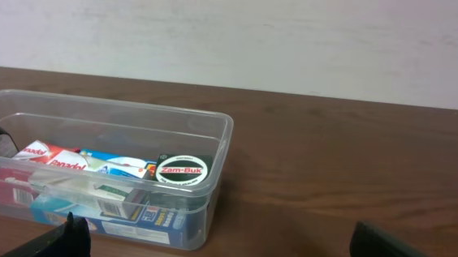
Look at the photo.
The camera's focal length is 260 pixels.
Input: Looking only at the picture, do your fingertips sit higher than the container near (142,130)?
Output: No.
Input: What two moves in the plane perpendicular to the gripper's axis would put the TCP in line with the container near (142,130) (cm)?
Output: 10.4 centimetres left; 5.7 centimetres down.
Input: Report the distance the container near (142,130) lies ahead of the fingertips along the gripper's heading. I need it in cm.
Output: 25.2 centimetres.
